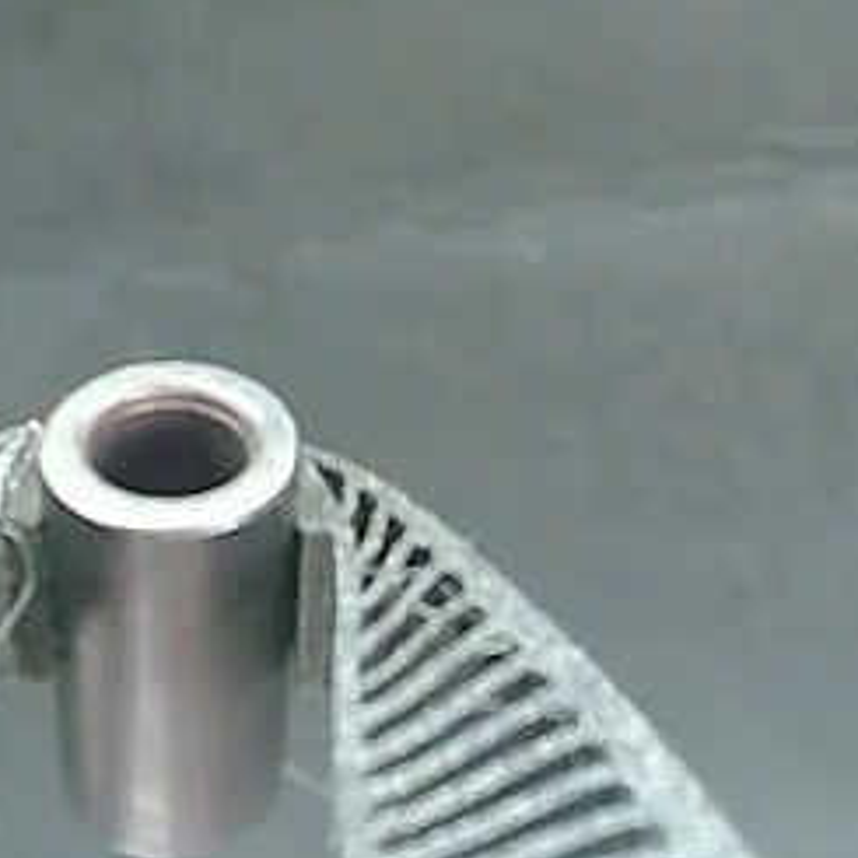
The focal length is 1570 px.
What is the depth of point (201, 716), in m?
0.131
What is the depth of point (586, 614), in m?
0.341
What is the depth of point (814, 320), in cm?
36.6
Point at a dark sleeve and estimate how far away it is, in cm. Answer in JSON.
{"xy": [173, 688], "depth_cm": 12.8}
